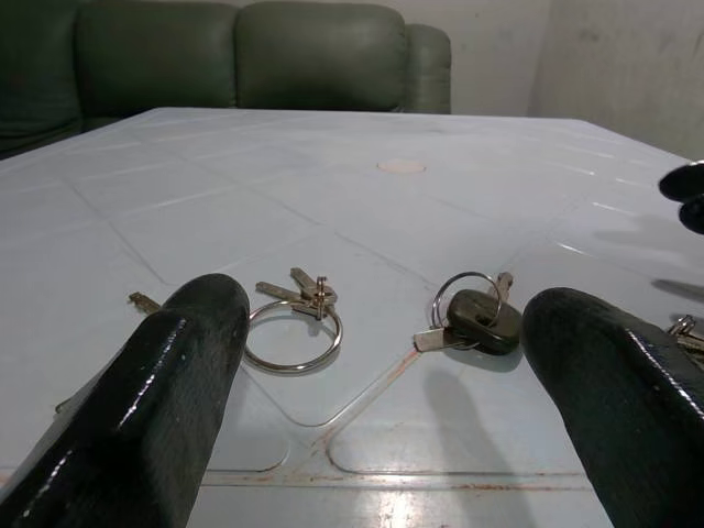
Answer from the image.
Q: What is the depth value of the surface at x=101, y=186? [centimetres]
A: 36.6 centimetres.
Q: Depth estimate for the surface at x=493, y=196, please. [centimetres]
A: 38.4 centimetres.
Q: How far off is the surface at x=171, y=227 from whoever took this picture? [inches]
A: 11.5 inches.
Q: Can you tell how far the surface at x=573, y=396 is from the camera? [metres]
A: 0.084 metres.
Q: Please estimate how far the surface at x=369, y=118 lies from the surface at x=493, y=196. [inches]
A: 15.8 inches.
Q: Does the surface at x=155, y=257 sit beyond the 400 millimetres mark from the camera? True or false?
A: False.
